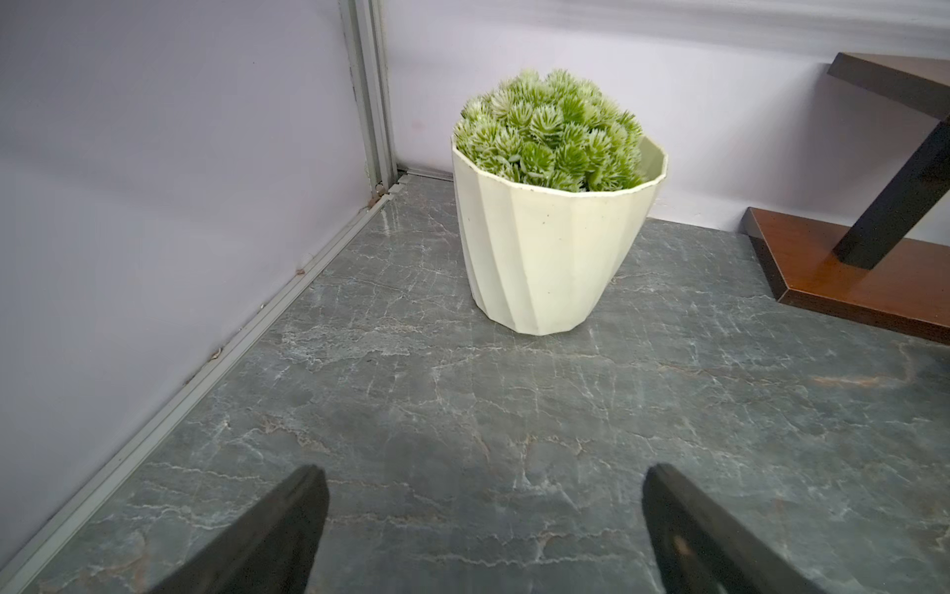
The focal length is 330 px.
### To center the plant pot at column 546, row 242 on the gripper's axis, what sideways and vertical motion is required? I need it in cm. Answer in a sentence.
Shift 3.8 cm right and 2.8 cm up.

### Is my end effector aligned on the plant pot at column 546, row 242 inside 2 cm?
Nope.

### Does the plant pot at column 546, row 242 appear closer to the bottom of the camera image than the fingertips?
Nope.

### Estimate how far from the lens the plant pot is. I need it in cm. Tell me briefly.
Around 18.6 cm.

